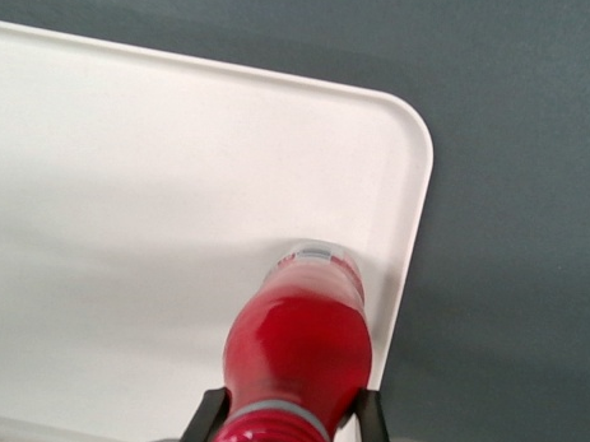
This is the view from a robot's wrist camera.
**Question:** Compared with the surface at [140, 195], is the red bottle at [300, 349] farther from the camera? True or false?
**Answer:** false

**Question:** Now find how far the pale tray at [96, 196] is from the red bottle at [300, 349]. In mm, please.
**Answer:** 196 millimeters

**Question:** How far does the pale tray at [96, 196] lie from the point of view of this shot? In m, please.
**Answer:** 0.299 meters

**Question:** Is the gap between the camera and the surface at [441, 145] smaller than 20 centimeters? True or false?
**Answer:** false

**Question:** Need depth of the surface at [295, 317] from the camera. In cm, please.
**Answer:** 16.8 centimeters

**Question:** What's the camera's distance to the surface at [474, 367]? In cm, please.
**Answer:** 30.2 centimeters

